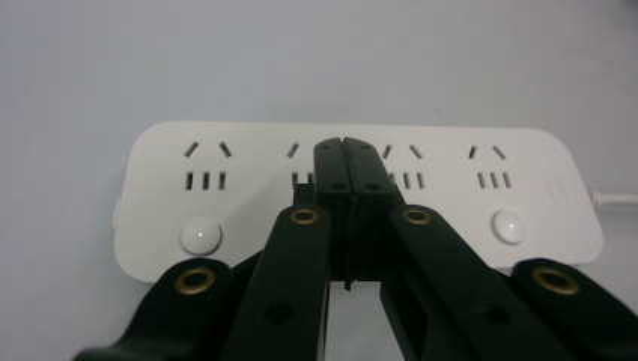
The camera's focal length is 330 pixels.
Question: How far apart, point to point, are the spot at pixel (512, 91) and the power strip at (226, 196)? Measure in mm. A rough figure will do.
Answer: 197

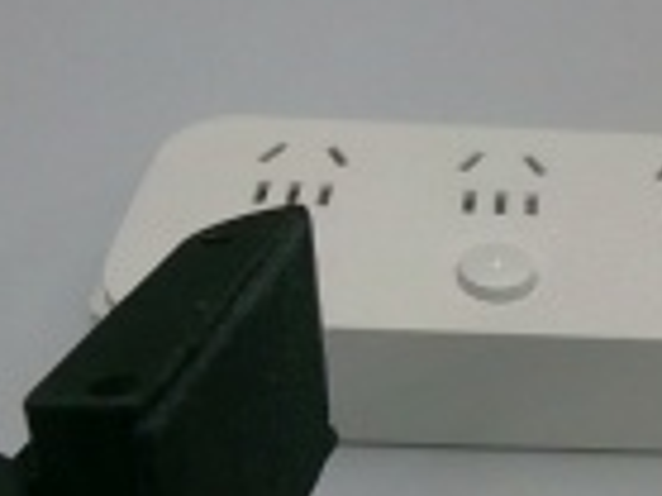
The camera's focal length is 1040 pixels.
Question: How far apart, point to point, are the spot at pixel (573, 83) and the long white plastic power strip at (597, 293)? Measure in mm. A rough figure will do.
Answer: 136

